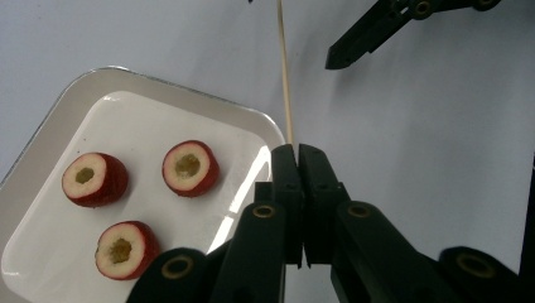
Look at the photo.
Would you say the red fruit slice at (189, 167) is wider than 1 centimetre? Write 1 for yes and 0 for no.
1

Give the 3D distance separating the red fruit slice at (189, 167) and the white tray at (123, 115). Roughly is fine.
About 7 centimetres.

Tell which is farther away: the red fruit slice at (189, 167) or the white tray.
The white tray.

